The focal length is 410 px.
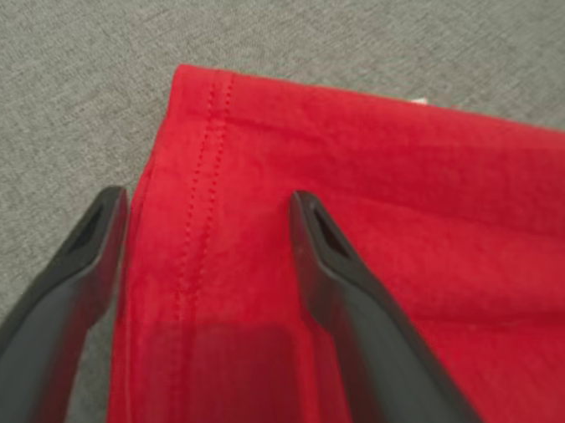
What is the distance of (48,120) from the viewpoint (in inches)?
4.65

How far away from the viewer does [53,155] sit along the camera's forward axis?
0.381 ft

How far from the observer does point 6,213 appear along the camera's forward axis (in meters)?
0.107

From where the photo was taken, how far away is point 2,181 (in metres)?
0.109

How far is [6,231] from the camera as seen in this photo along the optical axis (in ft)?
0.343

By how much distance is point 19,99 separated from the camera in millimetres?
117

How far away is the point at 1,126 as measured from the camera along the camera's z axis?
11.4cm

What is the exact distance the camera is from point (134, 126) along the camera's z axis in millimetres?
125
